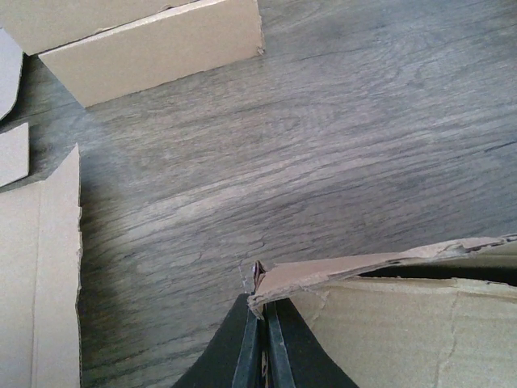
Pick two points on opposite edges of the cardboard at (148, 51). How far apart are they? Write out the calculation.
True span ≈ 18.0 cm
Edges: (59, 79), (259, 18)
Span in the image = √((259 - 59)² + (79 - 18)²) = 209 px
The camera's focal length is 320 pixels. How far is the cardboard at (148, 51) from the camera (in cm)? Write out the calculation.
Distance from the camera = focal length × true span / span in the image = 320 × 18.0 / 209 = 27.6 cm
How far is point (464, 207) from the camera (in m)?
0.215
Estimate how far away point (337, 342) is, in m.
0.158
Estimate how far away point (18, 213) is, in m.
0.254
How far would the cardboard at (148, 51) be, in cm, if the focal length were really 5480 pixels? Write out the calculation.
Distance from the camera = focal length × true span / span in the image = 5480 × 18.0 / 209 = 472.0 cm
